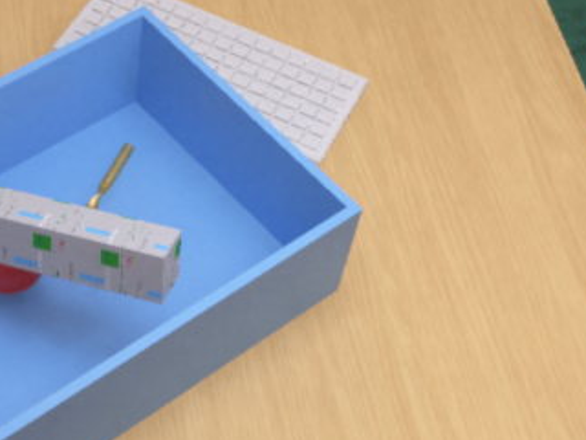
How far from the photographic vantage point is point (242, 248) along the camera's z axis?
50.42 inches

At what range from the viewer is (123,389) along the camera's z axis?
1082 millimetres

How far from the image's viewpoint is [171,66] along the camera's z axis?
50.79 inches

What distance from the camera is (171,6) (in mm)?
1450

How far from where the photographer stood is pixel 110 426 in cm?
111.4

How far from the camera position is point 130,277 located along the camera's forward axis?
1.098 m

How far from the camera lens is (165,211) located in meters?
1.294

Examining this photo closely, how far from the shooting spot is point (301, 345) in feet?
4.033
